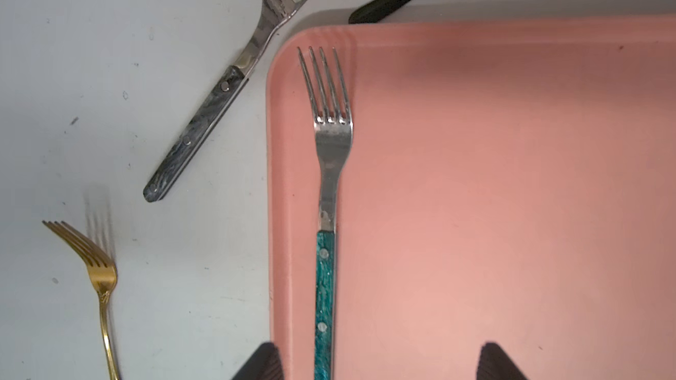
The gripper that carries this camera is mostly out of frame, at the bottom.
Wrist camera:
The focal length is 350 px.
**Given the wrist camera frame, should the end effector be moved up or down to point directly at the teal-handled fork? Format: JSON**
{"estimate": "up"}

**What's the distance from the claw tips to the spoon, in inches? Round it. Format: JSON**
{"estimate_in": 7}

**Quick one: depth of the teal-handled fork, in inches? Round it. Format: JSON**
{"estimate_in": 8}

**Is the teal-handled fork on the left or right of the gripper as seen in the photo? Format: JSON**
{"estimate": "left"}

